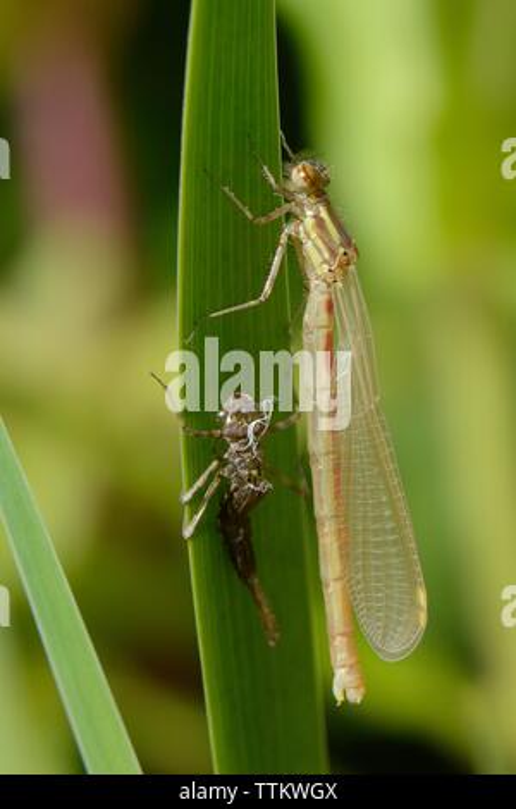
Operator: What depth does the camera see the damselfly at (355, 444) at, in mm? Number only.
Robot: 94
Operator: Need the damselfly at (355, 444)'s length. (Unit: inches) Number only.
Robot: 1.3
